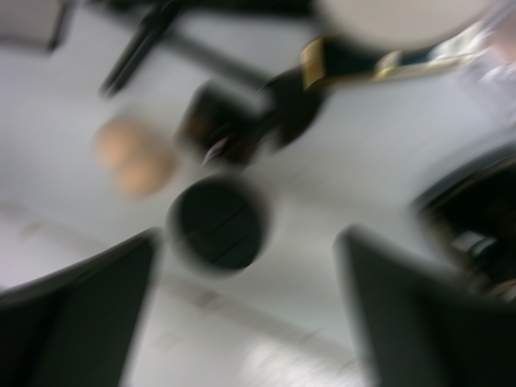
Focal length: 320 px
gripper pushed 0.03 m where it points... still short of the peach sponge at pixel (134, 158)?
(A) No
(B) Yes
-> B
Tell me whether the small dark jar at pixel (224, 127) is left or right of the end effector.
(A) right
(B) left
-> B
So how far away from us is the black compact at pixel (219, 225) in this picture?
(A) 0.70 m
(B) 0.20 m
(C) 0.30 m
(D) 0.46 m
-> B
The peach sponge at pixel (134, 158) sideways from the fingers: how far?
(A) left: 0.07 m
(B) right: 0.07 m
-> A
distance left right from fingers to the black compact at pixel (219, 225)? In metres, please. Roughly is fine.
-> left: 0.02 m
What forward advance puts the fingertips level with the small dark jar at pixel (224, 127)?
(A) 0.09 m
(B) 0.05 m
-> B
